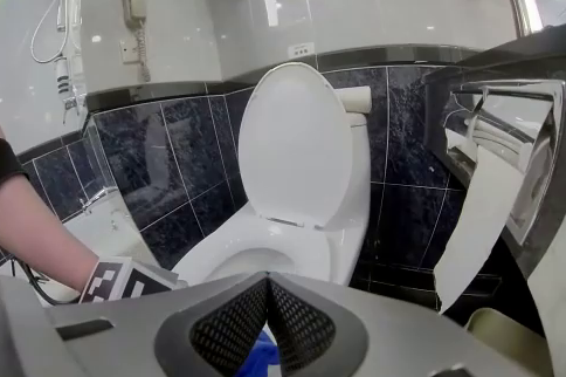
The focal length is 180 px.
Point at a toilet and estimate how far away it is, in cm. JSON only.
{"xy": [303, 220], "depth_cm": 47.4}
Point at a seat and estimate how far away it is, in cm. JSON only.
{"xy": [250, 244], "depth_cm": 49.5}
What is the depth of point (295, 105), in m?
0.439
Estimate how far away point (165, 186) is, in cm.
59.5
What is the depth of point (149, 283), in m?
0.130
